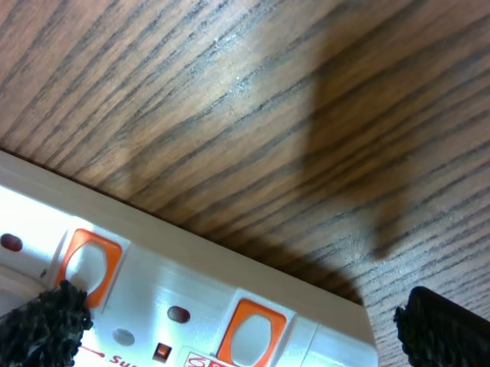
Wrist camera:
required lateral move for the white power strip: left
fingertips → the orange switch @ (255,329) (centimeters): 1.1
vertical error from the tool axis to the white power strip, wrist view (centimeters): 0.4 down
